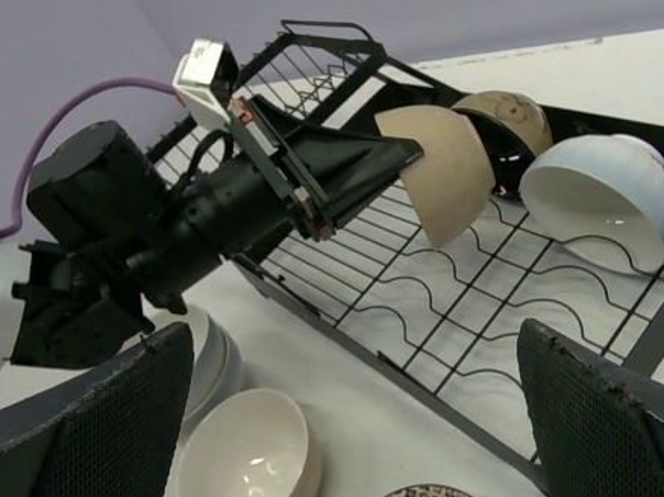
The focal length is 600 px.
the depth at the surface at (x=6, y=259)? 372 millimetres
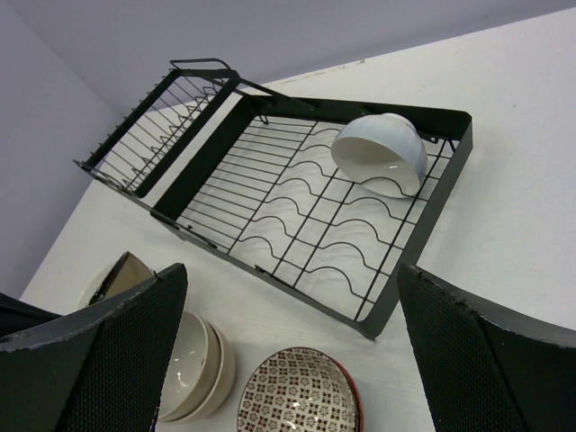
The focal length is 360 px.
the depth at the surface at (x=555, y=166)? 402 millimetres
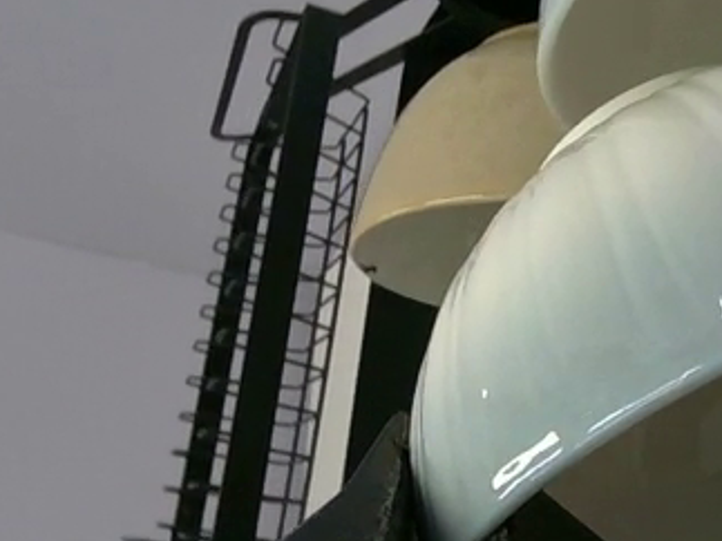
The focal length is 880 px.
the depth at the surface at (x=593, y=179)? 99 millimetres
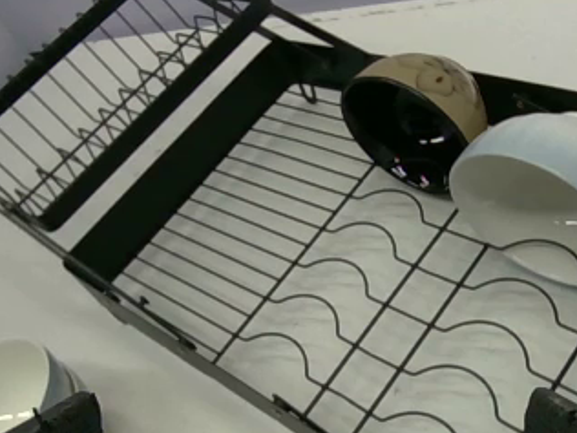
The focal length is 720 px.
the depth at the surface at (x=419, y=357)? 454 millimetres
